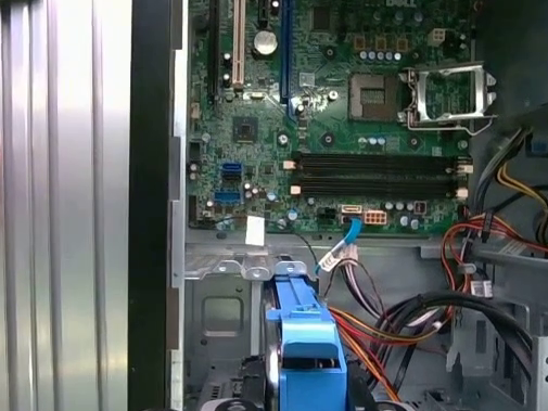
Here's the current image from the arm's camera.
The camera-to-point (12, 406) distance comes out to 0.371 m.
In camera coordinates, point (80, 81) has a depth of 0.383 m.
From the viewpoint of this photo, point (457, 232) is 0.375 m away.
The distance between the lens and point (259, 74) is 0.372 m.
